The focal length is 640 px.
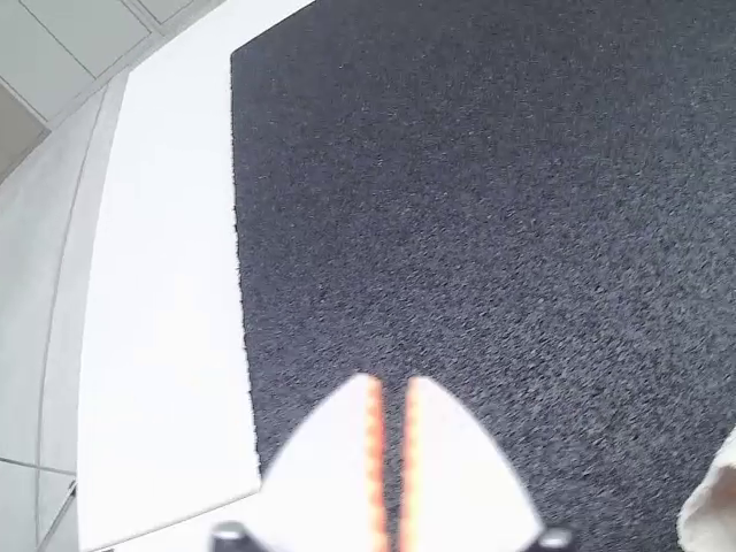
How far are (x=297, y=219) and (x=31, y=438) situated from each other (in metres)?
1.92

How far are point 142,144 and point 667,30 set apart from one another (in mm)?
591

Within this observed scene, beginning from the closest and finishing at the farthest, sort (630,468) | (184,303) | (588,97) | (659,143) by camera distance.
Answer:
(630,468), (659,143), (588,97), (184,303)

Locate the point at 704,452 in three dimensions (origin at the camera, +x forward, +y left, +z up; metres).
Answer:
(0.254, -0.141, -0.077)

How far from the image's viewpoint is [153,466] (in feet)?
1.34

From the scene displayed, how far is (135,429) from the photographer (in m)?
0.44

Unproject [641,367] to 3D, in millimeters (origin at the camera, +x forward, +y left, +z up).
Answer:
(291, -118, -40)

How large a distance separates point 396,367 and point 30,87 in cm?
367.1

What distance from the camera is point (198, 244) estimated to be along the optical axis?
0.52 m

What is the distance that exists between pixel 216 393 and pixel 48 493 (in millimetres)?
1506

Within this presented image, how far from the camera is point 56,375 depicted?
6.313 ft

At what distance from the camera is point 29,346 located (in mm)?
2122

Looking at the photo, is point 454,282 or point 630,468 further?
point 454,282

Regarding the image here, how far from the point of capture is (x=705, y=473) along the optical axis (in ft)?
0.81

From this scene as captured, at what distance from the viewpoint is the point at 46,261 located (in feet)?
7.95

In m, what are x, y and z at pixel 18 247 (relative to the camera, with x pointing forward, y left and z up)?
(2.693, 1.971, 0.202)

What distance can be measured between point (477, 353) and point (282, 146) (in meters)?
0.28

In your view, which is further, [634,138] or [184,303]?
[184,303]

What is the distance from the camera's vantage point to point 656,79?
1.242 ft

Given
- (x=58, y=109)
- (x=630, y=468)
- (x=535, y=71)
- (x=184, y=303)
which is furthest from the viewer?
(x=58, y=109)

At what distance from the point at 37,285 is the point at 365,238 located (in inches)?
98.00

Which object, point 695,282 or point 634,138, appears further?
point 634,138

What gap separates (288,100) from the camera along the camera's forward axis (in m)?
0.56
